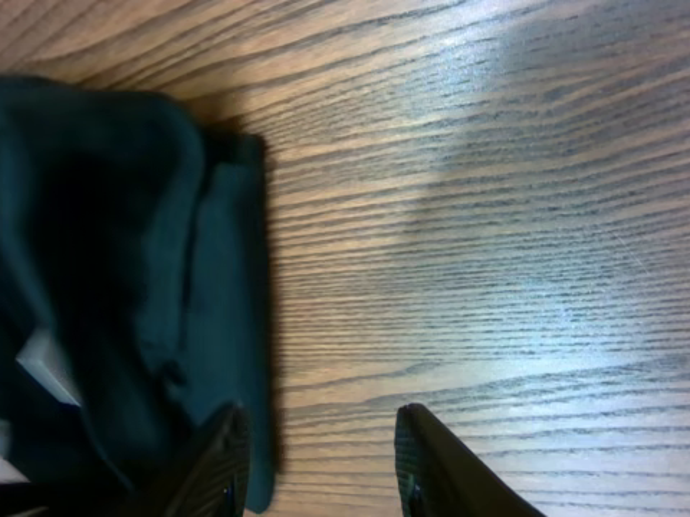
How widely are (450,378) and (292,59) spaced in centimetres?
13.3

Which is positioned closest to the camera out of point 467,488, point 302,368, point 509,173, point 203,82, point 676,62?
point 467,488

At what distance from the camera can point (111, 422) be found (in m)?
0.201

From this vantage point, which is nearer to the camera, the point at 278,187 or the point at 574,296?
the point at 574,296

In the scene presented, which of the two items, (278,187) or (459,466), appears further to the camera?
(278,187)

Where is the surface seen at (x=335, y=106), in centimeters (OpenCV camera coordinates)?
(-0.3, -5.2, 15.9)

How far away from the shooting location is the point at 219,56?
16.5cm

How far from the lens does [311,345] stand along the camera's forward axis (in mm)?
206

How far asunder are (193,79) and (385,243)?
0.312 ft

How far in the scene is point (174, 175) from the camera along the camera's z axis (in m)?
0.163

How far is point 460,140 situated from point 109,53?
14.1 cm

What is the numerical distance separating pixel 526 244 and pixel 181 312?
135 millimetres

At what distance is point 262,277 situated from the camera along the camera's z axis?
194 millimetres

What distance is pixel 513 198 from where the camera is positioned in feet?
0.495

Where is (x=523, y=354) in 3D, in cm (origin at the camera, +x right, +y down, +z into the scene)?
(6.5, 3.5, 17.2)

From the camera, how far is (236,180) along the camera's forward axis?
16.5cm

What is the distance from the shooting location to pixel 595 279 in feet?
0.501

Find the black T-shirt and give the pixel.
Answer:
(53, 229)
